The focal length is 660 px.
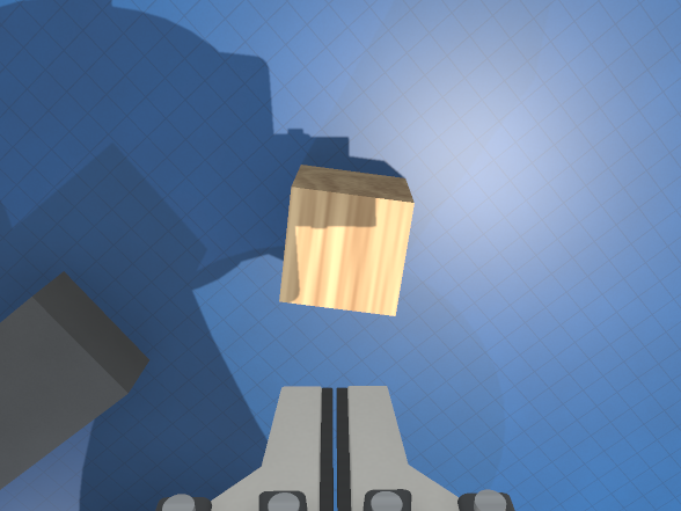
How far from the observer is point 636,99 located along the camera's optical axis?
24.5 centimetres

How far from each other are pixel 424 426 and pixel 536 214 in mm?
104

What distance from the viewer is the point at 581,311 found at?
271 millimetres

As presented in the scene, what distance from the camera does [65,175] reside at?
0.258 metres

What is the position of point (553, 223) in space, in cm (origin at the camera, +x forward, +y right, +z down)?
(26.0, 8.3, -1.3)

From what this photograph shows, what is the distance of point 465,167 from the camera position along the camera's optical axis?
25.4 centimetres

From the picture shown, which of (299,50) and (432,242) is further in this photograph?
(432,242)

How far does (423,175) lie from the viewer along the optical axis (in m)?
0.255

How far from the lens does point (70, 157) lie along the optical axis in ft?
0.840

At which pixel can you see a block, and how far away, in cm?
(346, 240), 22.2 cm

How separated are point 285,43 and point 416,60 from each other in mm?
48

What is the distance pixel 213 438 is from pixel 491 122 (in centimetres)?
17.8

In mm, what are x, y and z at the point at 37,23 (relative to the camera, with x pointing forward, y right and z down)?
(242, -109, -83)

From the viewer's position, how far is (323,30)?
0.240m

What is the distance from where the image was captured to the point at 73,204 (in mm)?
262

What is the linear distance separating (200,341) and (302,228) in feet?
0.284
